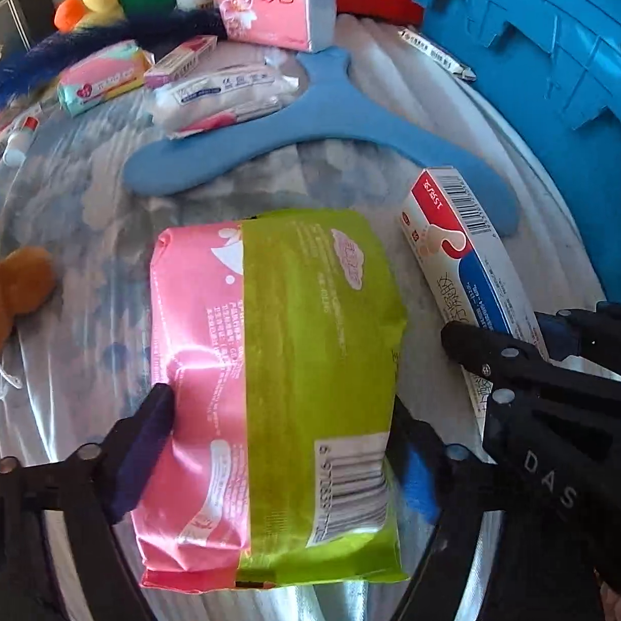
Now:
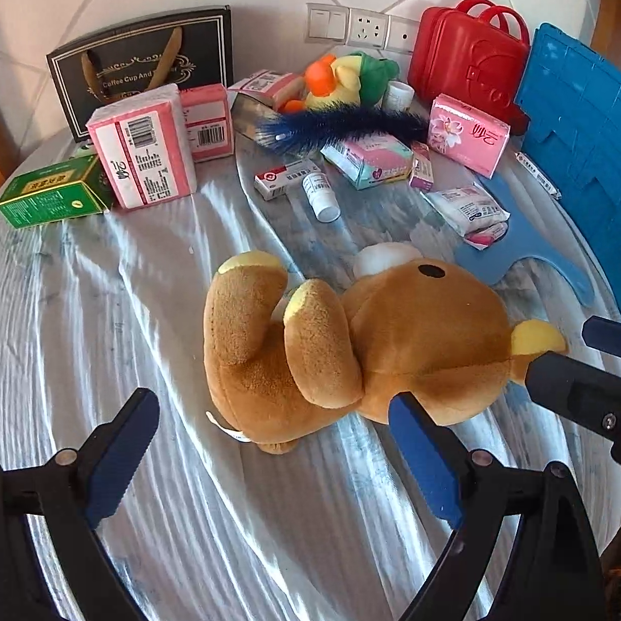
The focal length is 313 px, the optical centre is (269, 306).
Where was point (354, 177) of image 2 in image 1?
[63, 105]
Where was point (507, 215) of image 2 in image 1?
[294, 84]
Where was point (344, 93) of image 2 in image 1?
[92, 18]
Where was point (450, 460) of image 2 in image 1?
on the gripper
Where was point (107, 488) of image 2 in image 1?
on the gripper
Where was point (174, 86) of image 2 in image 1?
out of view
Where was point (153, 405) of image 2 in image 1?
on the gripper
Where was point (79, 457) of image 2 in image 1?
on the gripper
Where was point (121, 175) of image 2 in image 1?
out of view
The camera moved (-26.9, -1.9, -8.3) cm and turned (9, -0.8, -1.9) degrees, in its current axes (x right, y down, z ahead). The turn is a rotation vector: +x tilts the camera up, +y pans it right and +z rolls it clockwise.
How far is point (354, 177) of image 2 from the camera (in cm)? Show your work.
Same point in image 1: (63, 105)
Lens distortion: too large to triangulate
Depth ≈ 30.4 cm
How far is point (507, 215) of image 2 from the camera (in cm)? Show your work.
Same point in image 1: (294, 84)
Lens distortion: too large to triangulate
Depth ≈ 29.2 cm
